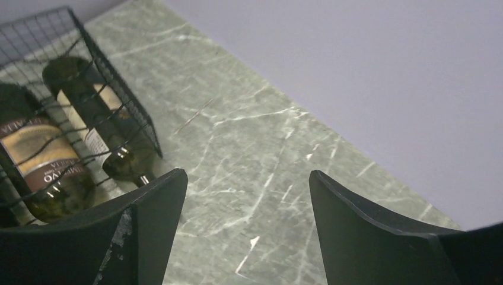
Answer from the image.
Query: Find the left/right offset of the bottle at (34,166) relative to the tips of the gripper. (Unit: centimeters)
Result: 26.8 centimetres to the left, approximately.
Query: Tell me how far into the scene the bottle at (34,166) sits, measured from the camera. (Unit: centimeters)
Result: Roughly 31.3 centimetres from the viewpoint.
